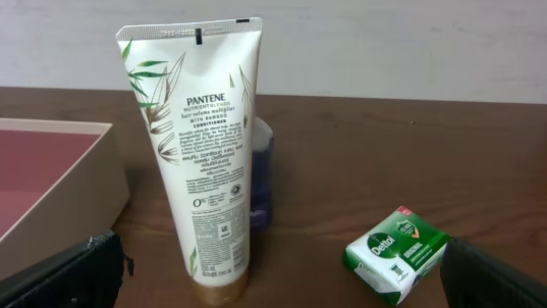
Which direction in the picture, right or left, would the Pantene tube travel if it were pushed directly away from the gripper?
left
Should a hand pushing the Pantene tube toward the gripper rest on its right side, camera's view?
no
